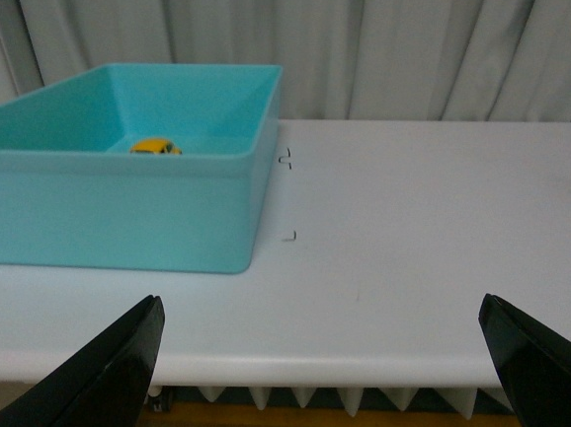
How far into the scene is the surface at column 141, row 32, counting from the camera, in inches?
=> About 22.2 in.
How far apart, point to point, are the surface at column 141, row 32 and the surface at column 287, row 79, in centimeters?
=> About 22.2 cm.
